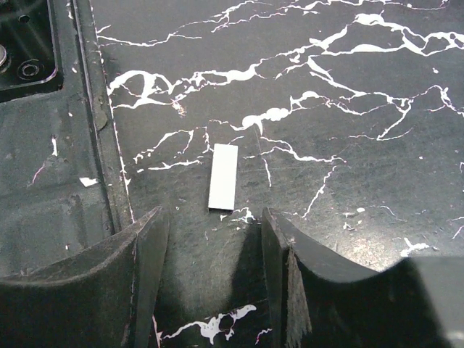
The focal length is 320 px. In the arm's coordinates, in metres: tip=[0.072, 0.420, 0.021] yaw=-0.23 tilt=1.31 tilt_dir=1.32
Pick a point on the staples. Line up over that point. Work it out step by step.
Staples: pixel (224, 177)
Where the gripper would land: (212, 218)
Error right in the image ≈ 0.005 m
Error up in the image ≈ 0.019 m
Image right, in the arm's axes = (cos(yaw), sin(yaw)) = (cos(-0.23), sin(-0.23)) = (0.974, -0.228)
Image up, in the arm's axes = (-sin(yaw), cos(yaw)) = (0.228, 0.974)
Move = error right × image right + error up × image up = 0.005 × (0.974, -0.228) + 0.019 × (0.228, 0.974) = (0.009, 0.017) m
New position = tip + move = (0.072, 0.420) + (0.009, 0.017) = (0.081, 0.437) m
Length of the move = √(0.009² + 0.017²) = 0.019 m
Lined up already (within 0.02 m)? 0.019 < 0.02, so yes
